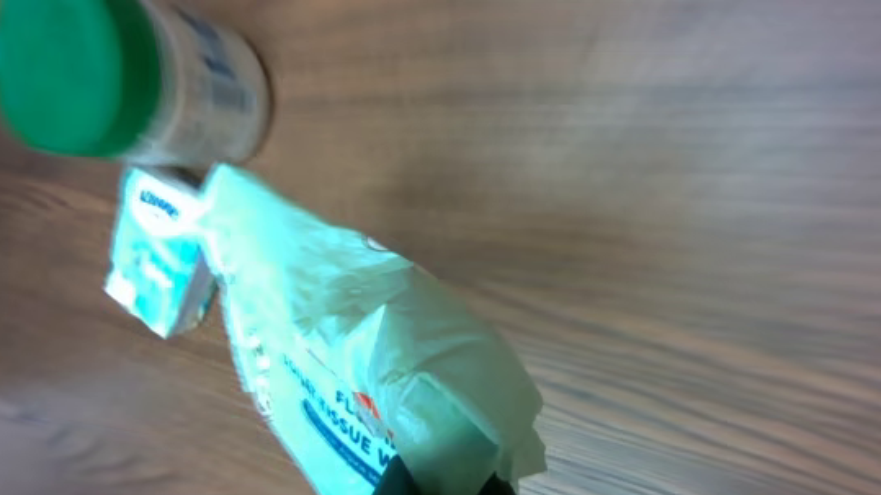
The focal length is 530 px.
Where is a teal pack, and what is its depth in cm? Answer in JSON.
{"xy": [159, 283], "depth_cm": 26.2}
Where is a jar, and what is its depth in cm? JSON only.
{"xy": [129, 82], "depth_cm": 18.5}
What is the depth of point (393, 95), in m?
0.238
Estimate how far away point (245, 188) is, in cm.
14.4
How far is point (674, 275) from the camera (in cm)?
21.2
